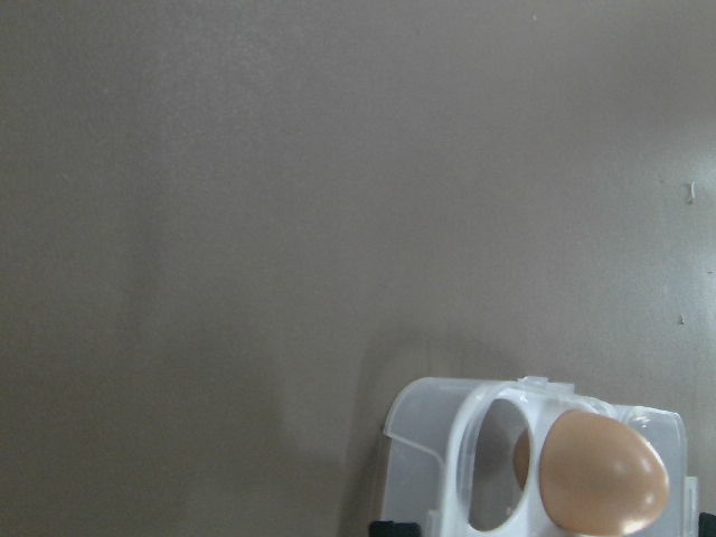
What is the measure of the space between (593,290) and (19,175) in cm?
26.8

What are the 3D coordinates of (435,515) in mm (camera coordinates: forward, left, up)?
(152, -23, -71)

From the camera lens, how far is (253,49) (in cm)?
15.8

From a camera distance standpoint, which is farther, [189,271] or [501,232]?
[501,232]

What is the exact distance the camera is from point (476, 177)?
22.5 cm

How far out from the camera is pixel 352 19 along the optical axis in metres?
0.184

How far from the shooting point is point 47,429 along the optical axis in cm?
11.7

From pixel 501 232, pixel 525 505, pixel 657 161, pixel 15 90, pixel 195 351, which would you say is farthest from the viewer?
pixel 657 161

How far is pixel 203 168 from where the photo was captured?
14.5cm

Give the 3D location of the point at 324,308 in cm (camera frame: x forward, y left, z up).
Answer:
(16.9, 1.1, -1.2)

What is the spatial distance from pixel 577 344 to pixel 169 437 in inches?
8.40

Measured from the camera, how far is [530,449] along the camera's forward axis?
0.601ft

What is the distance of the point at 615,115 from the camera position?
31.9cm

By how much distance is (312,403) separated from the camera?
0.163 meters

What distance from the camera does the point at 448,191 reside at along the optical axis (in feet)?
0.696

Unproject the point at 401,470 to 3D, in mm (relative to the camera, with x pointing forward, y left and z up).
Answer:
(171, -14, -66)

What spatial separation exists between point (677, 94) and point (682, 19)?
0.072 m

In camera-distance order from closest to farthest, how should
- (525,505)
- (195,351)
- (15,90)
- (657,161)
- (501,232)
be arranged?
(15,90), (195,351), (525,505), (501,232), (657,161)

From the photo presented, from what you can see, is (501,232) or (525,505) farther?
(501,232)

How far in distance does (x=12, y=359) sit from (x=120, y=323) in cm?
2.3

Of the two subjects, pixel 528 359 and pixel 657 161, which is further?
pixel 657 161

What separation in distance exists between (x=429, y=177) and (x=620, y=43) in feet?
0.708
